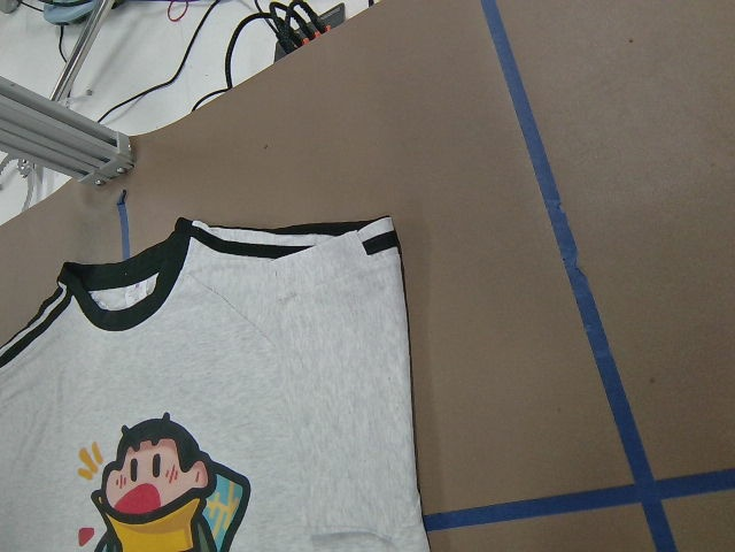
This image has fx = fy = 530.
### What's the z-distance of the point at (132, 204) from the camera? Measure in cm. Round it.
It's roughly 55 centimetres from the lens.

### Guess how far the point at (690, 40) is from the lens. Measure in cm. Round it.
Approximately 33 centimetres.

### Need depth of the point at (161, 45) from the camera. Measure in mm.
About 749 millimetres from the camera.

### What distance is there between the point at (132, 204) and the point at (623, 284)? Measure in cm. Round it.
The distance is about 46 centimetres.

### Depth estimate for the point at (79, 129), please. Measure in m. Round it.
Looks like 0.50 metres.

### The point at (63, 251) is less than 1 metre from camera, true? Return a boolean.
True

